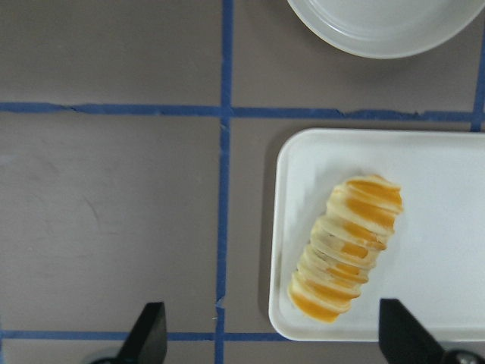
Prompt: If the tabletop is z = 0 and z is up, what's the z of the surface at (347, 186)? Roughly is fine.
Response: Its height is 29 mm.

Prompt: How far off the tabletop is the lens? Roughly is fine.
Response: The camera is at 334 mm.

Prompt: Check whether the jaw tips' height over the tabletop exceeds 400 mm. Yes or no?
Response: No

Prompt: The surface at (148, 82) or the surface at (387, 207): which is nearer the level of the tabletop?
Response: The surface at (148, 82) is lower.

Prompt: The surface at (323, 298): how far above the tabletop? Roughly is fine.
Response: It's 42 mm up.

